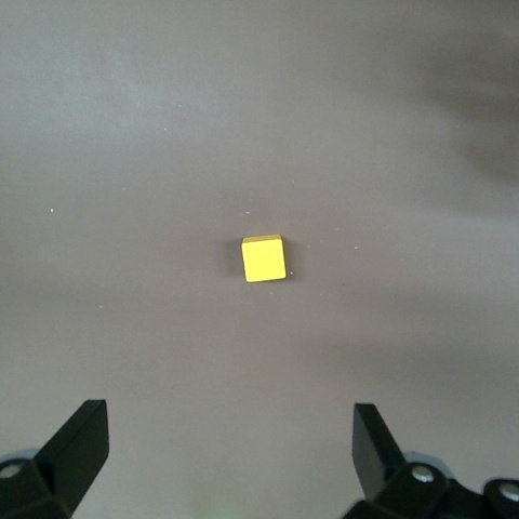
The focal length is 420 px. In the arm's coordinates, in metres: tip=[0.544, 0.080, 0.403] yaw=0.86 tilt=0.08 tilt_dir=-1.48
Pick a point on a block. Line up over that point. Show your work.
Block: at (265, 260)
Going straight down, the gripper lands at: (266, 260)
Error right in the image ≈ -0.001 m
Error up in the image ≈ 0.001 m
Image right, in the arm's axes = (cos(yaw), sin(yaw)) = (cos(0.86), sin(0.86)) = (0.652, 0.758)
Image up, in the arm's axes = (-sin(yaw), cos(yaw)) = (-0.758, 0.652)
Move = error right × image right + error up × image up = -0.001 × (0.652, 0.758) + 0.001 × (-0.758, 0.652) = (-0.001, 0.000) m
New position = tip + move = (0.544, 0.080) + (-0.001, 0.000) = (0.543, 0.080) m
Distance to move = √((-0.001)² + 0.000²) = 0.001 m
Already lined up (within 0.02 m)? 0.001 < 0.02, so yes
